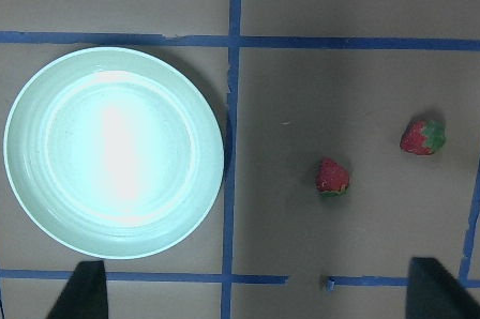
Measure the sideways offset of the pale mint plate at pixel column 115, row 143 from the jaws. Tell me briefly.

Probably 11.5 cm to the left.

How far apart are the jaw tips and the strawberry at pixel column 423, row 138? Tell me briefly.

32.6 cm away.

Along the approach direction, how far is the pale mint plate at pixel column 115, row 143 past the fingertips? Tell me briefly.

30.4 cm or so.

